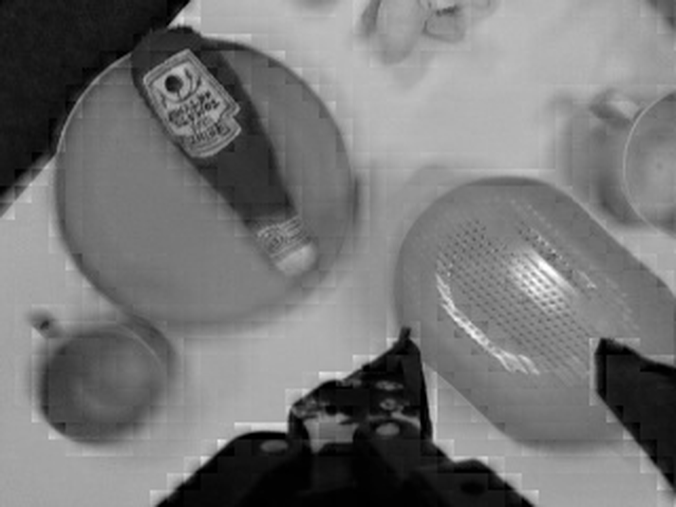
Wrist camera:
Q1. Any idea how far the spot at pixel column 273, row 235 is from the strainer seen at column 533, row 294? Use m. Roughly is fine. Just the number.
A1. 0.23

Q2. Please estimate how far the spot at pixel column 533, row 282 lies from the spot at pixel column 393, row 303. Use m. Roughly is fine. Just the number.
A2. 0.12

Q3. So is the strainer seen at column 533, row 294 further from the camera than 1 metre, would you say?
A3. no

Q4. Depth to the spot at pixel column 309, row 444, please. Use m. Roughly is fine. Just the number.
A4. 0.11

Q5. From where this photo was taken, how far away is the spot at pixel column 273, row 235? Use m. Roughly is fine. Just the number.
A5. 0.54

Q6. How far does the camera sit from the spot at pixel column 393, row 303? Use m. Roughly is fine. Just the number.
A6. 0.57

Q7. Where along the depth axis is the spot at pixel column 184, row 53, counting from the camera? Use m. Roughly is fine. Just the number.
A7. 0.53

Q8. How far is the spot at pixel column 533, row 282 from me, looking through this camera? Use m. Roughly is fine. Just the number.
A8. 0.55

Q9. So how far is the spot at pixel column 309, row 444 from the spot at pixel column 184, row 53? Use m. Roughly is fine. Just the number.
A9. 0.48

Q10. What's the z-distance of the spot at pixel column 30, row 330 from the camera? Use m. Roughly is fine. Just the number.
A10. 0.59

